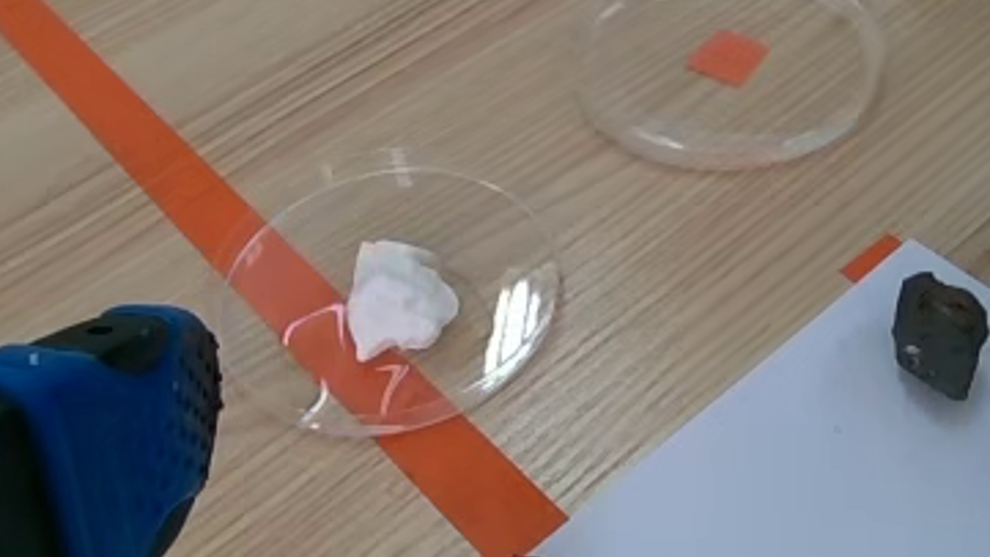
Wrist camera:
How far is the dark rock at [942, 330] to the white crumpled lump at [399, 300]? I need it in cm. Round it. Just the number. 12
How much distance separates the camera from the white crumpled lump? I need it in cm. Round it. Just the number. 26
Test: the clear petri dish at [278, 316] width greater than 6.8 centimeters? Yes
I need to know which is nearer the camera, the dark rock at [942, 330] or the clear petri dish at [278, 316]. dark rock
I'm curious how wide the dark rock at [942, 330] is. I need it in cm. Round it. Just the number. 2
